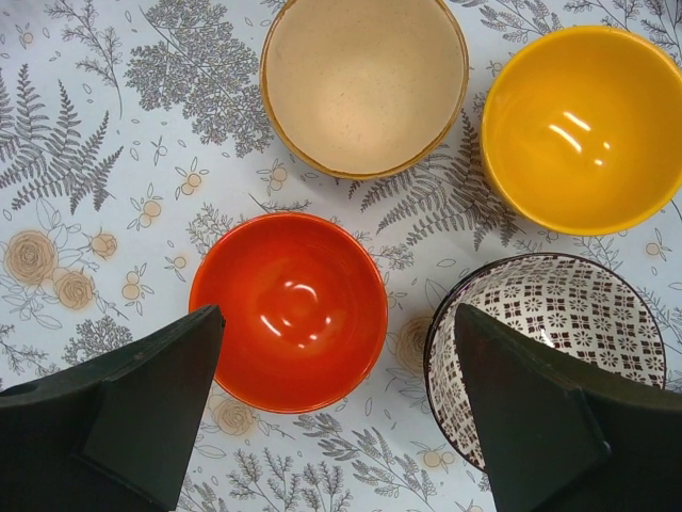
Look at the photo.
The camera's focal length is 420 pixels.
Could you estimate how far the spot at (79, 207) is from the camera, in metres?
0.298 m
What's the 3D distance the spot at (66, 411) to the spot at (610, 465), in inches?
3.3 in
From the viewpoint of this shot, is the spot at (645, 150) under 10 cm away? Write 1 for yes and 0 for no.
0
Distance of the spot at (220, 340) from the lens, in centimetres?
14.6 cm
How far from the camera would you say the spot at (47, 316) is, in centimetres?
30.0 cm
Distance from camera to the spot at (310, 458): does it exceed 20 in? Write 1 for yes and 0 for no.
0
